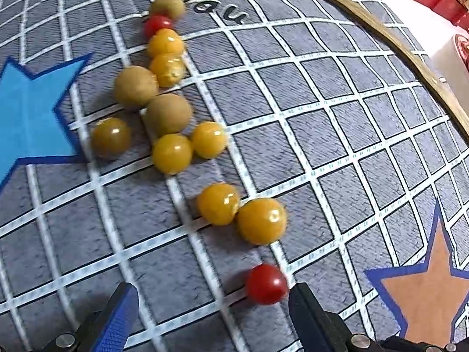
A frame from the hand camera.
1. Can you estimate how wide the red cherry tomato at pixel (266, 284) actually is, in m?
About 0.021 m, judging by the image.
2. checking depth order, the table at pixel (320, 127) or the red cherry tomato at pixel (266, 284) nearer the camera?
The closer one is the red cherry tomato.
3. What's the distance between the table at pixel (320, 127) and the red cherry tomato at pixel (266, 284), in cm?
It comes to 10.7 cm.
